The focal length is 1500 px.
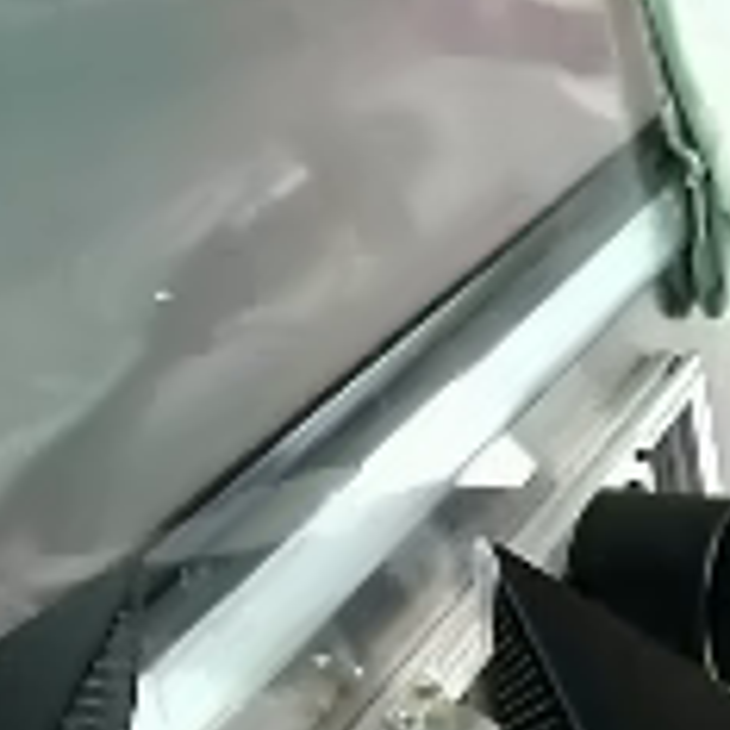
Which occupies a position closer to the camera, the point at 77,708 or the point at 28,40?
the point at 77,708

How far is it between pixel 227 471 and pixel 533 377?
222mm

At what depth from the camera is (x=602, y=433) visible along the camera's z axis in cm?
80.1

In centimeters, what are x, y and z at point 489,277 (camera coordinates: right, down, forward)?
(6.1, -4.3, 73.3)

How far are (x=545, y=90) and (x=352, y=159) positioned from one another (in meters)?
0.185

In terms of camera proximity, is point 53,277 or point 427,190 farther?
point 427,190

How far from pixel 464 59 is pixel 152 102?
0.765 feet

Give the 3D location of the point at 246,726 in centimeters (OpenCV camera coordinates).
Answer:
(-0.9, 2.9, 11.8)

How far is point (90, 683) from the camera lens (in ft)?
0.445

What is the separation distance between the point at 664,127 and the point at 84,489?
0.529 metres

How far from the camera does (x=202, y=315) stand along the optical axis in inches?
21.43

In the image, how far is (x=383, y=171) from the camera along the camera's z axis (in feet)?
2.122

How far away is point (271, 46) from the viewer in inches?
22.46

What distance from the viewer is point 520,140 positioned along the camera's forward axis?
2.473 feet

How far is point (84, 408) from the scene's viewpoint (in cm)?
48.4

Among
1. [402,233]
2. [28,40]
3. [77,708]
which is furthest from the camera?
[402,233]

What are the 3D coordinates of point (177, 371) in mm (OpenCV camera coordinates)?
(-67, 2, 533)

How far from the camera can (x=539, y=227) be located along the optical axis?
2.550 ft

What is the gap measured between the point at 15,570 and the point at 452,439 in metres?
0.266

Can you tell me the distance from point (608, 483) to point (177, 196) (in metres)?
0.331

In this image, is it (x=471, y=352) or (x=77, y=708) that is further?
(x=471, y=352)

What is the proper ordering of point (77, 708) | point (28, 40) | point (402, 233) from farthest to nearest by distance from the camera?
point (402, 233), point (28, 40), point (77, 708)

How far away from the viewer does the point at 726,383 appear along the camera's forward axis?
3.177ft
